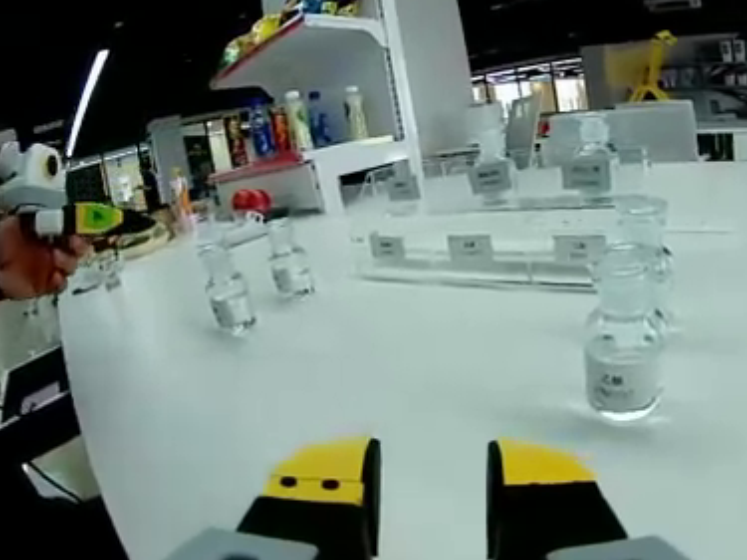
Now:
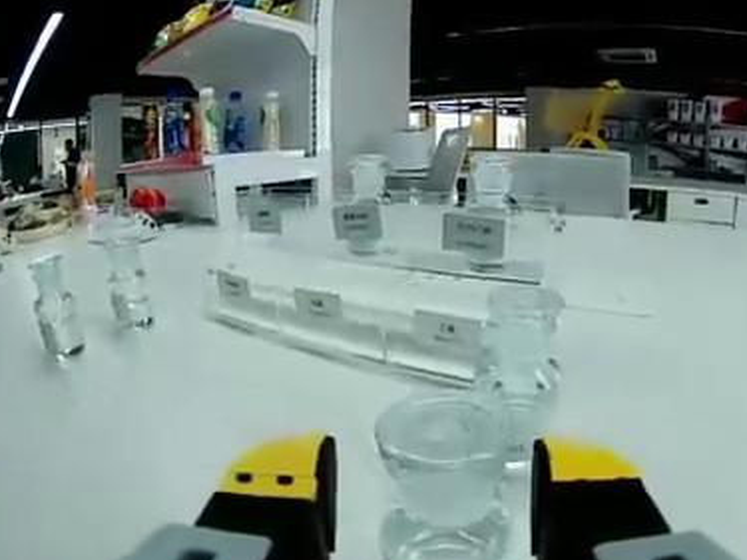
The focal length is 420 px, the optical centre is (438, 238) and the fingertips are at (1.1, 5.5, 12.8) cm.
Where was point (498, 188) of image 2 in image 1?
[598, 137]
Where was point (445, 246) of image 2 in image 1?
[564, 186]
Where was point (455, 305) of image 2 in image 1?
[584, 228]
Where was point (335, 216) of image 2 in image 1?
[471, 176]
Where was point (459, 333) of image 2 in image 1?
[589, 248]
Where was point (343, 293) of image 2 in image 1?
[492, 234]
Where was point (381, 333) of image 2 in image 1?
[526, 262]
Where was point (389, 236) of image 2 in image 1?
[517, 185]
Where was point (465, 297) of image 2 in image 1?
[590, 221]
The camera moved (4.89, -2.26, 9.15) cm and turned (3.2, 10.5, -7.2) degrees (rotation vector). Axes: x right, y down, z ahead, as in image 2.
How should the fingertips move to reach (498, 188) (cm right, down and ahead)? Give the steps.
In image 1: (598, 137)
Lens distortion: too large to triangulate
Estimated depth ~ 32.0 cm
Right of the camera = (x - centre x) * depth / focal length = (498 - 438) * 32.0 / 420 = 4.6 cm
Down from the camera = (y - centre y) * depth / focal length = (188 - 238) * 32.0 / 420 = -3.8 cm
Offset = (right, down, depth) - fingertips = (4.6, -3.8, 32.0) - (1.1, 5.5, 12.8) = (3.5, -9.3, 19.2) cm
Is that point where the fingertips would close? no
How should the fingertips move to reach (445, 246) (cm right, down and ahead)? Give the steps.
In image 1: (564, 186)
Lens distortion: too large to triangulate
Estimated depth ~ 32.9 cm
Right of the camera = (x - centre x) * depth / focal length = (445 - 438) * 32.9 / 420 = 0.5 cm
Down from the camera = (y - centre y) * depth / focal length = (246 - 238) * 32.9 / 420 = 0.6 cm
Offset = (right, down, depth) - fingertips = (0.5, 0.6, 32.9) - (1.1, 5.5, 12.8) = (-0.6, -4.9, 20.1) cm
Is that point where the fingertips would close? no
